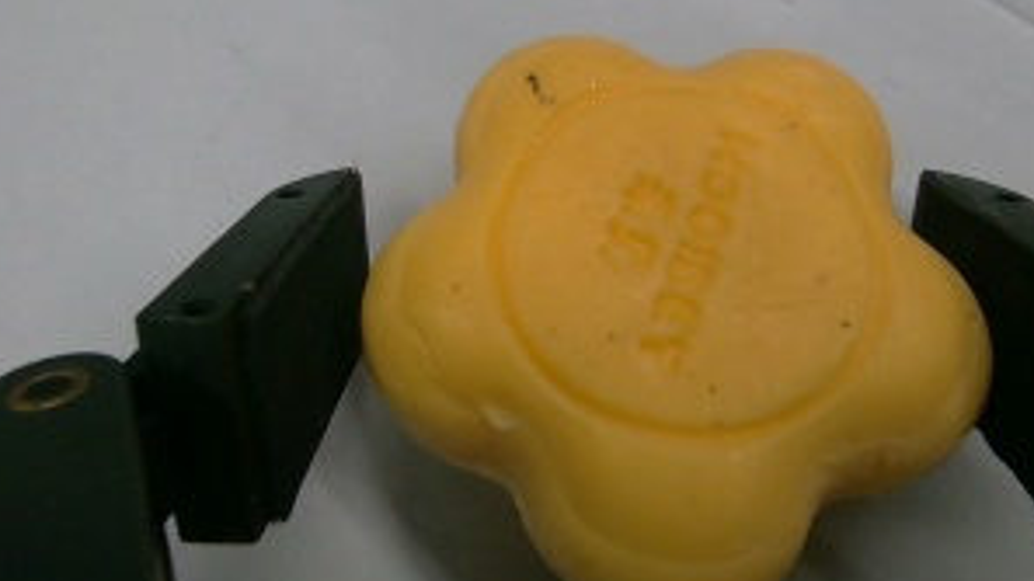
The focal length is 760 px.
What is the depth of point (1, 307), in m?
0.108
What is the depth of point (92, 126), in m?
0.122
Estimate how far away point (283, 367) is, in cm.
6.9
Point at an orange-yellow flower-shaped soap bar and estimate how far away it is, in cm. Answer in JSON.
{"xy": [677, 339], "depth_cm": 7.0}
